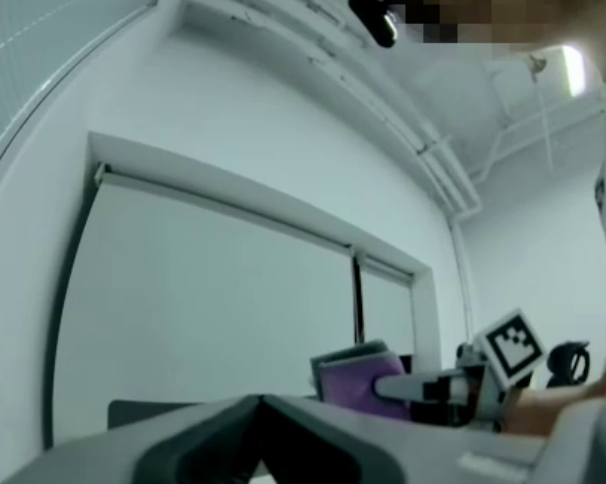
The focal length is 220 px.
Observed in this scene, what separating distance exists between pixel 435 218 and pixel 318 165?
1764 millimetres

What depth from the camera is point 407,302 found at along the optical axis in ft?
5.638

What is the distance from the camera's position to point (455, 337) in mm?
1825

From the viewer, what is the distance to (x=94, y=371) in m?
0.387

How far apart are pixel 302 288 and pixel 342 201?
1.731 feet

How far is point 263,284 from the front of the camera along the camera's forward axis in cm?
89.7

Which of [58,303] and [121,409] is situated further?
[58,303]

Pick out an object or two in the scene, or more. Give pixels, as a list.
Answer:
- cloth (369, 382)

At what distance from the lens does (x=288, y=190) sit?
3.257 feet

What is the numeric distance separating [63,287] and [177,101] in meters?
0.847

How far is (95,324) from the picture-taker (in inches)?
17.54

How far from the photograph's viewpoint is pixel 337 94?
5.366 ft

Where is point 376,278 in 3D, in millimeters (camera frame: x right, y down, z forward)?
(496, 232, 1505)

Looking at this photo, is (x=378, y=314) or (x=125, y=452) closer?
(x=125, y=452)

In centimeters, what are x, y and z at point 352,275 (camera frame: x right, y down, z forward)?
(29.3, 18.9, 132.1)

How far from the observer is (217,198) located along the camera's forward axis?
91.1 cm

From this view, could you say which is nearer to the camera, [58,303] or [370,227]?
[58,303]

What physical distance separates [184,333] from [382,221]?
1.304m
